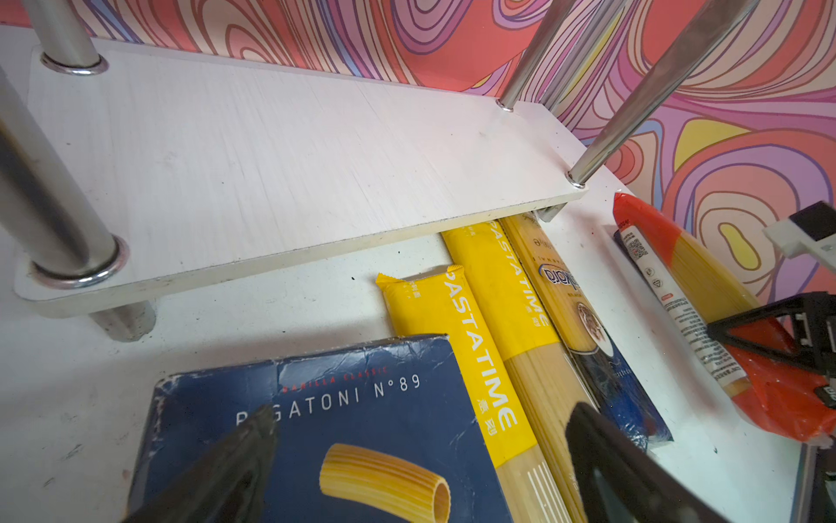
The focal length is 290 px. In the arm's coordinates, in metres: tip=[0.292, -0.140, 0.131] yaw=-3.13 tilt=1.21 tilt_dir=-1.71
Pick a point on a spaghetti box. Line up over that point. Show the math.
Spaghetti box: pixel (381, 453)
Where the gripper would land: (373, 457)
Gap right in the image ≈ 0.004 m
Gap up in the image ≈ 0.002 m
Image right, in the arm's axes = (cos(yaw), sin(yaw)) = (cos(-3.13), sin(-3.13)) = (-1.000, -0.012)
Image up, in the arm's axes = (-sin(yaw), cos(yaw)) = (0.012, -1.000)
Move = gap right × image right + gap up × image up = 0.004 × (-1.000, -0.012) + 0.002 × (0.012, -1.000) = (-0.004, -0.002) m
Target = tip + move = (0.292, -0.140) + (-0.004, -0.002) = (0.288, -0.142) m
Distance to move = √((-0.004)² + (-0.002)²) = 0.004 m
Lined up to begin with (within 0.02 m)? 0.004 < 0.02, so yes
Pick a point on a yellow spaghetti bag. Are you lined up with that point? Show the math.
Yellow spaghetti bag: pixel (431, 306)
Where the gripper would land: (373, 457)
Gap right in the image ≈ 0.047 m
Gap up in the image ≈ 0.105 m
Image right, in the arm's axes = (cos(yaw), sin(yaw)) = (cos(-3.13), sin(-3.13)) = (-1.000, -0.012)
Image up, in the arm's axes = (-sin(yaw), cos(yaw)) = (0.012, -1.000)
Move = gap right × image right + gap up × image up = 0.047 × (-1.000, -0.012) + 0.105 × (0.012, -1.000) = (-0.046, -0.106) m
Target = tip + move = (0.292, -0.140) + (-0.046, -0.106) = (0.246, -0.246) m
Distance to move = √((-0.046)² + (-0.106)²) = 0.116 m
Lined up (within 0.02 m)? 0.116 ≥ 0.02, so no
